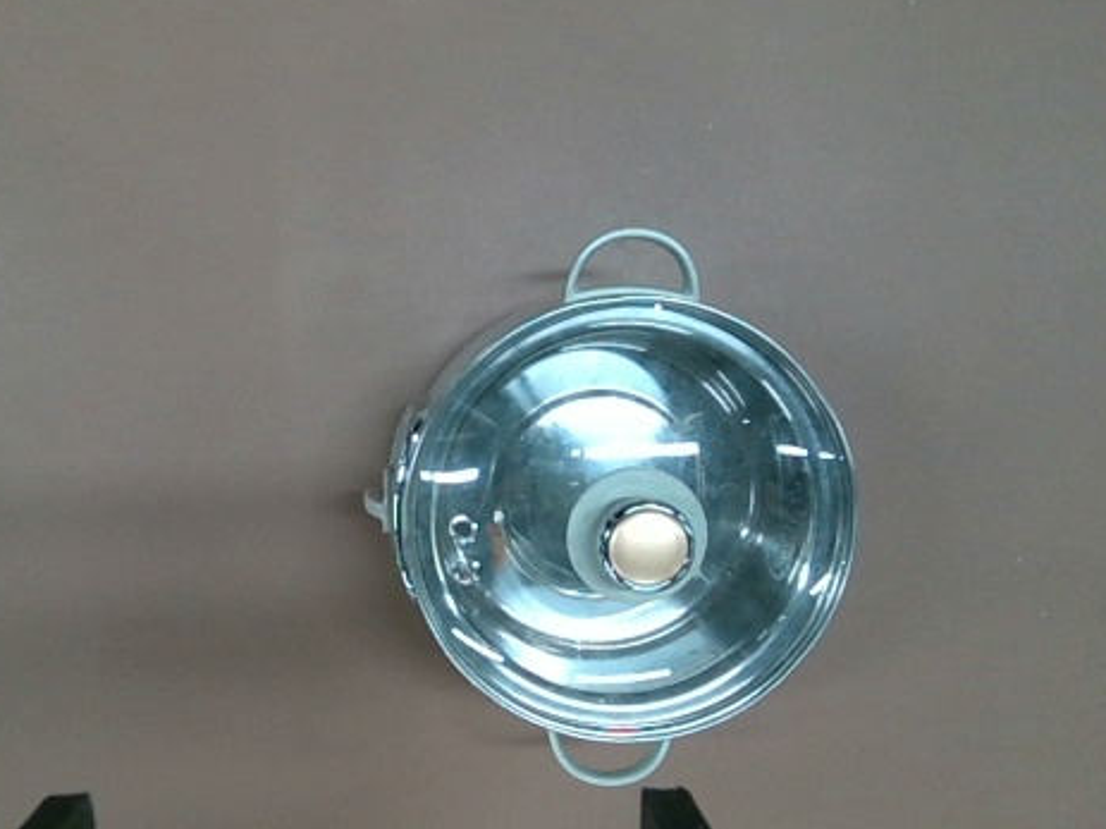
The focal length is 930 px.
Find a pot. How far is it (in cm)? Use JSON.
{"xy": [612, 502], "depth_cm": 45.8}
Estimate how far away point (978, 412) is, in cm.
61.3
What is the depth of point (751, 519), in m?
0.56
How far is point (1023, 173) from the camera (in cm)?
59.3
